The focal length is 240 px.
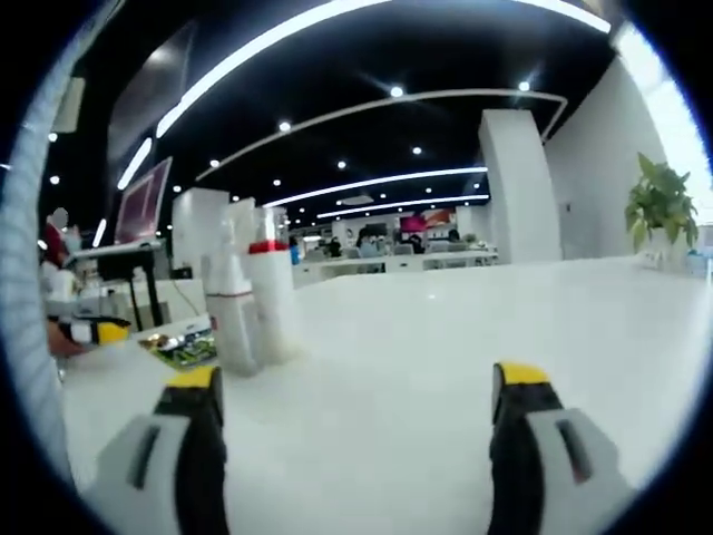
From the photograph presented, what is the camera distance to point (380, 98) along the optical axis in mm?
2346

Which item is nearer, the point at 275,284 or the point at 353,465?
the point at 353,465

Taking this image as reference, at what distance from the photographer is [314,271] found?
2.74m

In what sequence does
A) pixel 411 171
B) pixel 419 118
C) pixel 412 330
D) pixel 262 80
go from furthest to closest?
pixel 411 171 → pixel 419 118 → pixel 262 80 → pixel 412 330

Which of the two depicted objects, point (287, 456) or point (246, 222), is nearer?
point (287, 456)

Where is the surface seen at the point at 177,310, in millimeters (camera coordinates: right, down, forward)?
(-1497, 368, 1486)

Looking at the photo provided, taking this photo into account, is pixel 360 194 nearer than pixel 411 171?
No

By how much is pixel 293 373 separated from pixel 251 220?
0.17 m

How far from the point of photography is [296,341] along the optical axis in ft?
0.81

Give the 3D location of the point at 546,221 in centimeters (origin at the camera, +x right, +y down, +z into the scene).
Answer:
(206.7, -49.2, 191.0)

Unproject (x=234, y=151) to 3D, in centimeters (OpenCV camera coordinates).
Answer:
(-204.8, -190.8, 313.6)

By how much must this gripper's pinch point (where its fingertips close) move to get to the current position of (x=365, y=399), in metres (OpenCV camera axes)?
(-0.005, 0.044, 0.026)

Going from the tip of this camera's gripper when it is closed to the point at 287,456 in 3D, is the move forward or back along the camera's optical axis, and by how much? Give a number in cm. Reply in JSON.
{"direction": "back", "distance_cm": 3.3}

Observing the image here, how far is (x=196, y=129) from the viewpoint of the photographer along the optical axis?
2346 millimetres

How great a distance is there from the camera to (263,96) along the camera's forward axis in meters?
2.12

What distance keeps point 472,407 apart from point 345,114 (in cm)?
324.7

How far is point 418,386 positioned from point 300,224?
5661 mm

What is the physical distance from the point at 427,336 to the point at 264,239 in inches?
8.60

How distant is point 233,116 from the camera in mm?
2342

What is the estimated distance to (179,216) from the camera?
3.42 meters

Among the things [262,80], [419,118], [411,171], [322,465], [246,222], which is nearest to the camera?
[322,465]

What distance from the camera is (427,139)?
10.995 feet

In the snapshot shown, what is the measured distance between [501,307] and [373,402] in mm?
296

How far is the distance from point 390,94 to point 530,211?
212.6cm

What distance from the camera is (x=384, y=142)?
3474mm

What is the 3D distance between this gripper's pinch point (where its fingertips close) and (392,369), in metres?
0.08

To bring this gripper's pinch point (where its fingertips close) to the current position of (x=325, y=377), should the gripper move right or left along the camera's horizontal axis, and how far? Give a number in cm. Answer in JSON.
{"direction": "left", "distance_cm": 4.0}
